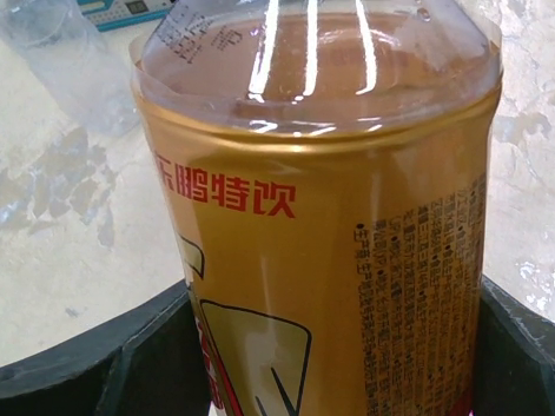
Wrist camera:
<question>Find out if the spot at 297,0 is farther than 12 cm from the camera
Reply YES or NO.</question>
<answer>NO</answer>
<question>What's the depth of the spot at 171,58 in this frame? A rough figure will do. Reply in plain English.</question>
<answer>The spot at 171,58 lies at roughly 8 cm from the camera.</answer>
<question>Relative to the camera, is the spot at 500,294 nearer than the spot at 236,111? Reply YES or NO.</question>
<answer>NO</answer>
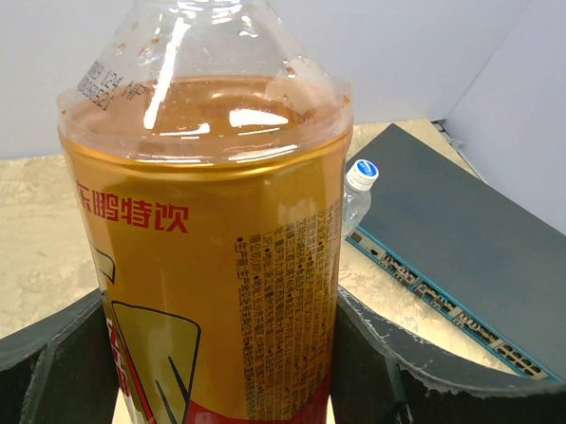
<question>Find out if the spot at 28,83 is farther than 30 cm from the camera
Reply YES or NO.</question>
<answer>YES</answer>
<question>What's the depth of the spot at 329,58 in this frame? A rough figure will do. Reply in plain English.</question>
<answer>The spot at 329,58 lies at roughly 72 cm from the camera.</answer>
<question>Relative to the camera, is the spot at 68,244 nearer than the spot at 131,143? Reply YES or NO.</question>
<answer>NO</answer>
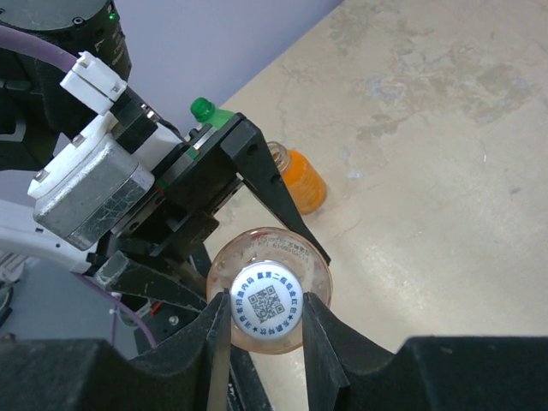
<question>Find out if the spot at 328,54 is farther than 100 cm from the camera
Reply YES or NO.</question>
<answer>NO</answer>
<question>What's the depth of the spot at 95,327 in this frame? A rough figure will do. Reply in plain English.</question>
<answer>The spot at 95,327 lies at roughly 63 cm from the camera.</answer>
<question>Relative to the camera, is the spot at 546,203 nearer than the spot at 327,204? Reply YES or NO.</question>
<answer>YES</answer>
